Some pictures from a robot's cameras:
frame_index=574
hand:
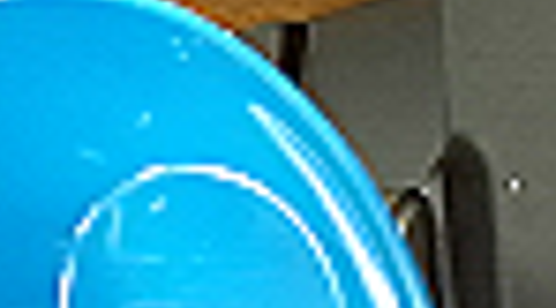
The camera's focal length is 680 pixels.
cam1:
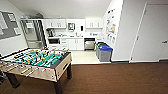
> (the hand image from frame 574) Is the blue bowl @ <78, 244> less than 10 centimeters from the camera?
No.
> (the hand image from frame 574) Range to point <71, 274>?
About 21.7 centimeters.
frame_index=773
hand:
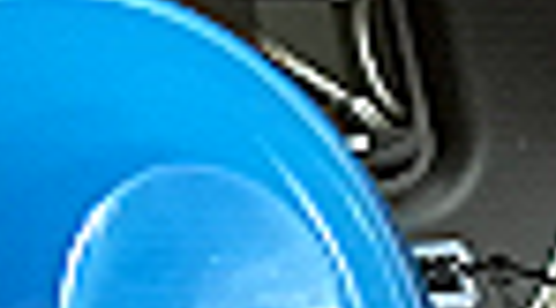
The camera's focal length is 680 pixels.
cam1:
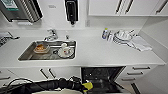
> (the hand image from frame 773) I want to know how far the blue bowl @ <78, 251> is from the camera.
About 21.3 centimeters.
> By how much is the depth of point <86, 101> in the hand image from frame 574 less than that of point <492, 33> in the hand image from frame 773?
30.6 centimeters.
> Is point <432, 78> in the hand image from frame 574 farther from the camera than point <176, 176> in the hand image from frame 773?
Yes.
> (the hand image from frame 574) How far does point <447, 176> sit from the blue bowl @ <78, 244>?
About 38.5 centimeters.
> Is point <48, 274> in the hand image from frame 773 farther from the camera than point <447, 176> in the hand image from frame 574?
No.
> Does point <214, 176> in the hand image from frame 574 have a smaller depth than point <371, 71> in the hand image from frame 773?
Yes.
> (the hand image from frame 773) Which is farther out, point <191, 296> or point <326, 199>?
Point <191, 296>.
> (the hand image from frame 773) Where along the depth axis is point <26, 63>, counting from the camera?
About 17.3 centimeters.
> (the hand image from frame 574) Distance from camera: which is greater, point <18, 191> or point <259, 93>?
Point <18, 191>.
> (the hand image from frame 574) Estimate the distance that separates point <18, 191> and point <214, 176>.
About 5.9 centimeters.
